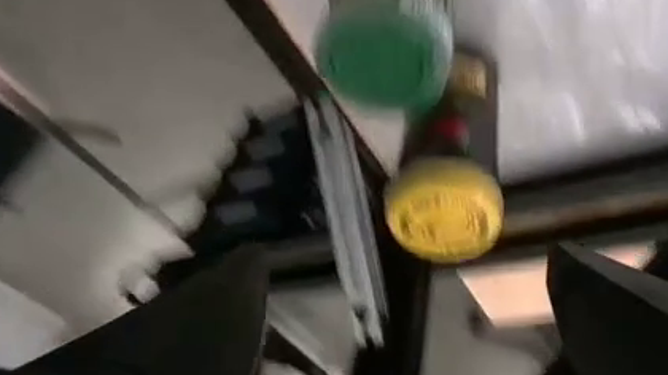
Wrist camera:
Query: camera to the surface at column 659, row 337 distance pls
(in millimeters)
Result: about 70 millimeters
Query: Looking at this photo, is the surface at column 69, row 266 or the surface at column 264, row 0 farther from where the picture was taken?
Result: the surface at column 69, row 266
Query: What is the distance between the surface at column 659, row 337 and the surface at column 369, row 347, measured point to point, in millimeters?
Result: about 267 millimeters
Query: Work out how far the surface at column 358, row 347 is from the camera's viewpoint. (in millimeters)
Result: about 328 millimeters
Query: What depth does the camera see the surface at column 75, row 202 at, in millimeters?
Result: about 2086 millimeters
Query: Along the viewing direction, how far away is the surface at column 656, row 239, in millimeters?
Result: about 320 millimeters
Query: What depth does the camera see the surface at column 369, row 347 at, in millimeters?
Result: about 324 millimeters
